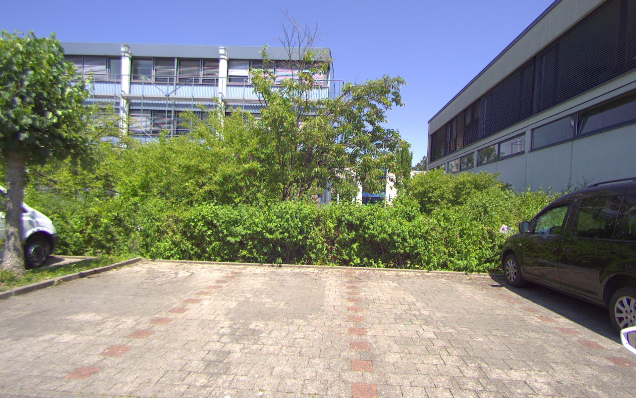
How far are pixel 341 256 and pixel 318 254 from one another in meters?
0.58

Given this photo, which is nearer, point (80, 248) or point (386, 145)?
point (80, 248)

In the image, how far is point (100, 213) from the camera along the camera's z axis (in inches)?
313

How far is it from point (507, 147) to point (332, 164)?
1213 cm

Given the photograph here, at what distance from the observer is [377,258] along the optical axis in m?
7.66

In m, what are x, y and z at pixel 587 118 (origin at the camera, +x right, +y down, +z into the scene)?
(10.88, -3.23, 13.30)

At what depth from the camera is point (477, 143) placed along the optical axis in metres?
19.5

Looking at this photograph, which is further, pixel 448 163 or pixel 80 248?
pixel 448 163

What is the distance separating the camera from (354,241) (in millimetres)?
7797

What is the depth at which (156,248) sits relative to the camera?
7.81 meters

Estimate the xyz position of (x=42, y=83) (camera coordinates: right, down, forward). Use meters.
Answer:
(-4.38, -1.77, 5.13)

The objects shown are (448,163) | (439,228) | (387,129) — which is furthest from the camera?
(448,163)

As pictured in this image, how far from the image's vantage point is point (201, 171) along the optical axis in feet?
28.8

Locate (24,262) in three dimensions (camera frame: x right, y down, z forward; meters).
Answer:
(-5.94, 1.17, 6.54)

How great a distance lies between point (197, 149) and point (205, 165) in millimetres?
497

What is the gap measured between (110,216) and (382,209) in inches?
264

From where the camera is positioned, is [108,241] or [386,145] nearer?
[108,241]

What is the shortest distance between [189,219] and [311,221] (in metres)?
2.92

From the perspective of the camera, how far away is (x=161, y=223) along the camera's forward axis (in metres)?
7.93

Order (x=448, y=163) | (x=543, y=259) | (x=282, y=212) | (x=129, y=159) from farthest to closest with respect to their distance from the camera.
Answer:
(x=448, y=163) → (x=129, y=159) → (x=282, y=212) → (x=543, y=259)

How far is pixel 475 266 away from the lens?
7.18 metres

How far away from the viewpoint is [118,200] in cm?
846

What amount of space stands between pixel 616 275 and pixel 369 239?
14.4ft
